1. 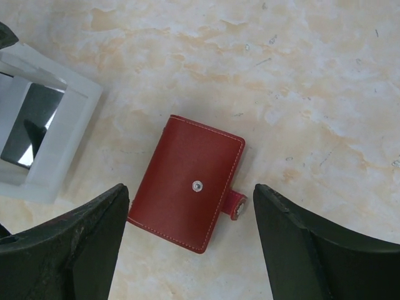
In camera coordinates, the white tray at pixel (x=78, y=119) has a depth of 0.25 m.
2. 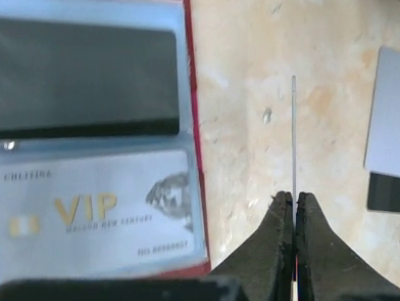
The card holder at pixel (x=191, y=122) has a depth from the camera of 0.24 m.
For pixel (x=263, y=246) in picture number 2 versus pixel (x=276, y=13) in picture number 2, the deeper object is pixel (x=276, y=13) in picture number 2.
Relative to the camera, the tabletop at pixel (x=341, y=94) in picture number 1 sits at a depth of 0.24 m.
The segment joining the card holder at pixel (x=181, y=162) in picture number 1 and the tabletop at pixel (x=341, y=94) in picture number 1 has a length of 0.15 m.
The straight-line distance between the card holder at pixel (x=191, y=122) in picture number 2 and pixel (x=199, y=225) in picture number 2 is 0.05 m.
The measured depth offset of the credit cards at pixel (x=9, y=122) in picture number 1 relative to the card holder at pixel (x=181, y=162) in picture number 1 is 0.04 m.
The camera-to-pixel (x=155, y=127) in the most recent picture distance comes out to 0.23 m.
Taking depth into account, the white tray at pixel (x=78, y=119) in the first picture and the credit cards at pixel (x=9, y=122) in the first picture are 0.09 m apart.
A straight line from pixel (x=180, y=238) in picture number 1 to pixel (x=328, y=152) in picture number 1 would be 0.15 m long.
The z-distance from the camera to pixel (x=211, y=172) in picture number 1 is 0.23 m.
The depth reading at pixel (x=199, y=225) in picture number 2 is 0.24 m.
